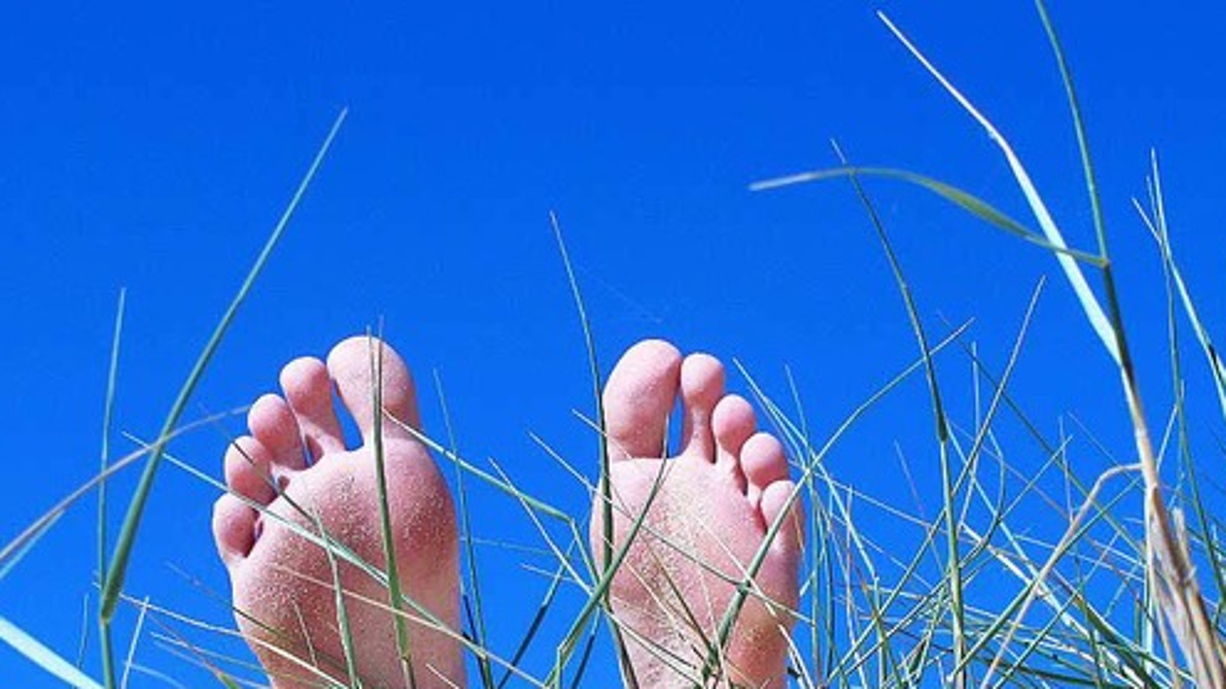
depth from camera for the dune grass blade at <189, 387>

Estimated at 993 millimeters.

